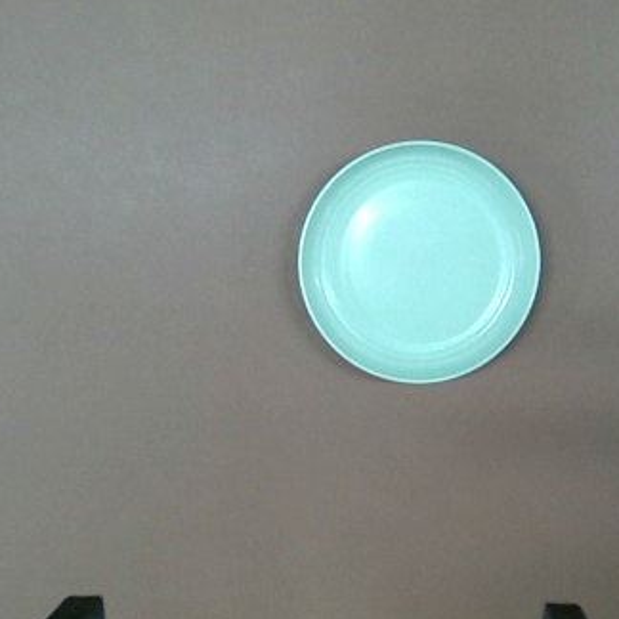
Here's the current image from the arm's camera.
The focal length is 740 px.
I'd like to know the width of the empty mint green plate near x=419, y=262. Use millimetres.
201 mm wide.
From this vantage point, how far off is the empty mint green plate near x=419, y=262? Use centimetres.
About 63.2 cm.
